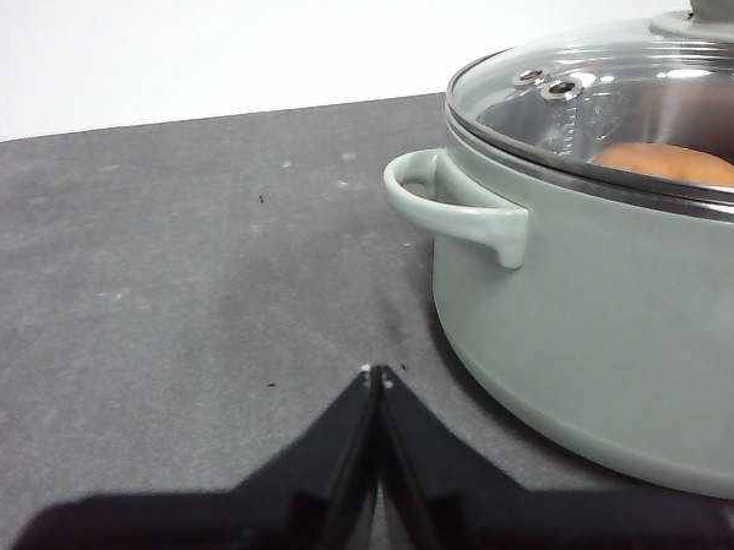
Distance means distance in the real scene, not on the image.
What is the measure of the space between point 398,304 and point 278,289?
84mm

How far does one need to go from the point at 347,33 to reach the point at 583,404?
629 mm

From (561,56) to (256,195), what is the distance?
0.963ft

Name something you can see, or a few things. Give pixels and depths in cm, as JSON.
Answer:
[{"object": "pot", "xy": [587, 308], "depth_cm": 19.1}, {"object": "orange-brown potato", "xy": [675, 164], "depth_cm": 26.7}]

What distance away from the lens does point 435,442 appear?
92 millimetres

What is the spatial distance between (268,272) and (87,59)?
0.446 metres

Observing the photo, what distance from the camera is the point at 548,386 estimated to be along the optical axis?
219 mm

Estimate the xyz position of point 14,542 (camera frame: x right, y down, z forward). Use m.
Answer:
(-0.146, 0.110, 0.232)

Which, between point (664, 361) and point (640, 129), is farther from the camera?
point (640, 129)

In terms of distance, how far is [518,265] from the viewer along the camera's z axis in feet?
0.667

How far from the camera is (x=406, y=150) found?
593 millimetres

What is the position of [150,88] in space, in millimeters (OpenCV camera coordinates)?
(-268, -230, 695)

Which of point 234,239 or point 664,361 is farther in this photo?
point 234,239

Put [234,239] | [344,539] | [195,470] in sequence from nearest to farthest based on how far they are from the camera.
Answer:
[344,539] < [195,470] < [234,239]

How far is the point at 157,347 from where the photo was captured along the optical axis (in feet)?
1.093

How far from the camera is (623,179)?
0.559 feet

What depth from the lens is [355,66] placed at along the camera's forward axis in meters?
0.741

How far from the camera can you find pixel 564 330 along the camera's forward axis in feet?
0.662
